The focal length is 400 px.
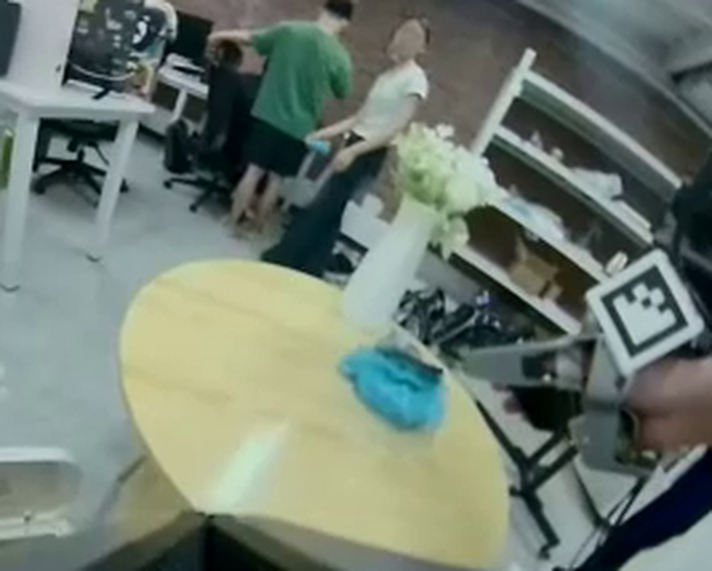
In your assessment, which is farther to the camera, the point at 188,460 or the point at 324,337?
the point at 324,337

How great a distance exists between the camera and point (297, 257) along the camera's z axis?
8.270 feet

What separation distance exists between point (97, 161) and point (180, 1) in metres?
2.214

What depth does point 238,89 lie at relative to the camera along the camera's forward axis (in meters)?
2.467

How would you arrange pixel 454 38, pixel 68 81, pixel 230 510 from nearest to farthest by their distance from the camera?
1. pixel 230 510
2. pixel 68 81
3. pixel 454 38

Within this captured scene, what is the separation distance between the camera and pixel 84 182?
2.153m

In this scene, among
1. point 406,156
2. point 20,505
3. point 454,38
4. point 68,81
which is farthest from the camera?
point 454,38

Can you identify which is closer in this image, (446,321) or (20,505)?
(20,505)

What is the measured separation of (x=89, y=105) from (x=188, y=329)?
3.534ft

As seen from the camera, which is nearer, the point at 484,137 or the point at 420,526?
the point at 420,526

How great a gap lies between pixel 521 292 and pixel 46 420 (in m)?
3.074

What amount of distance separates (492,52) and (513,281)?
6.140 feet

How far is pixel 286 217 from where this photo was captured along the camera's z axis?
11.898 feet

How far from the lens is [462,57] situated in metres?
3.351

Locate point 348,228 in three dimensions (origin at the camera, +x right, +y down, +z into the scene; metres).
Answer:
(-0.064, -0.532, 3.859)

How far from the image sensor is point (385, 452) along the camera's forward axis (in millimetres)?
498

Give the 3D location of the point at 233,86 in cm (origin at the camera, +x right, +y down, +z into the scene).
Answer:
(-72.1, -132.3, 245.0)

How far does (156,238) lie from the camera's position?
6.772ft

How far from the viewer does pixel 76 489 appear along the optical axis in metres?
0.382

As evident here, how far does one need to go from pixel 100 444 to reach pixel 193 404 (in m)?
0.821

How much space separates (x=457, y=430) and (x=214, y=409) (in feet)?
1.307

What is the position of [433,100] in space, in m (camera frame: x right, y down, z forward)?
(0.716, -1.550, 3.480)

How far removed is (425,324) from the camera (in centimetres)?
270.2
